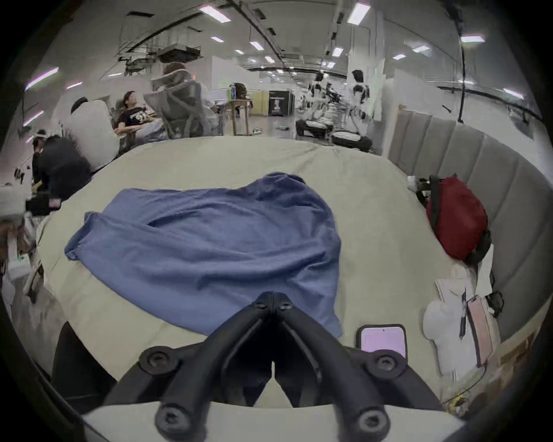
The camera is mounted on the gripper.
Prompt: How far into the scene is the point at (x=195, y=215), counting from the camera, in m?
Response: Approx. 0.310 m.

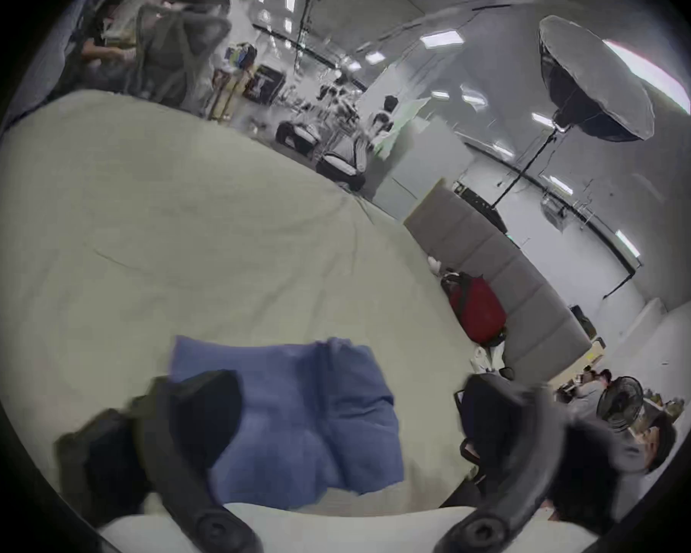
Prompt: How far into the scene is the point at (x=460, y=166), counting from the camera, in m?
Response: Approx. 2.856 m.

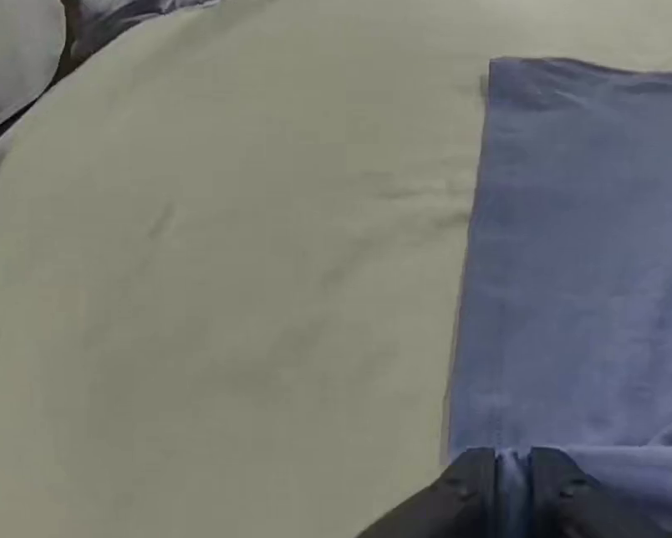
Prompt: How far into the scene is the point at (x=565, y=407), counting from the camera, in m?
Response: Approx. 0.171 m.

